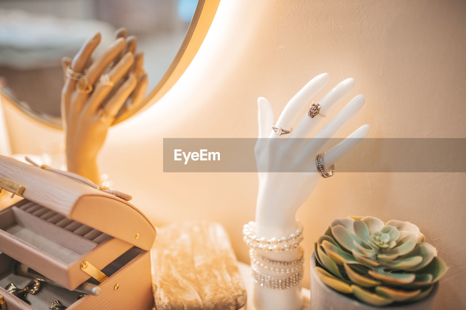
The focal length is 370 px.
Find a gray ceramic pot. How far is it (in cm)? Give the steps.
Position in the image: (349, 303)
Endpoints: (311, 292), (432, 306)
Size in pixels = √((432 - 311)² + (306 - 292)²) = 122 px
True size ≈ 11.1 cm
Depth = focal length × true size / size in pixels = 370 × 11.1 / 122 = 33.7 cm
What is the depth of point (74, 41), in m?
0.63
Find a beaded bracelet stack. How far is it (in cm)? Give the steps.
Position in the image: (272, 264)
Endpoints: (246, 224), (296, 285)
Size in pixels = √((296 - 246)² + (285 - 224)²) = 79 px
True size ≈ 9.0 cm
Depth = focal length × true size / size in pixels = 370 × 9.0 / 79 = 42.2 cm
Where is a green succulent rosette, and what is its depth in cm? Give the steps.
Position in the image: (377, 260)
Endpoints: (315, 248), (444, 273)
Size in pixels = √((444 - 315)² + (273 - 248)²) = 131 px
True size ≈ 12.1 cm
Depth = focal length × true size / size in pixels = 370 × 12.1 / 131 = 34.2 cm
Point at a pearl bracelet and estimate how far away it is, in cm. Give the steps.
Position in the image: (272, 241)
Endpoints: (243, 238), (301, 240)
Size in pixels = √((301 - 243)² + (240 - 238)²) = 58 px
True size ≈ 6.6 cm
Depth = focal length × true size / size in pixels = 370 × 6.6 / 58 = 42.1 cm
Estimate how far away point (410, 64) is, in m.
0.39
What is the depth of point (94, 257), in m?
0.39
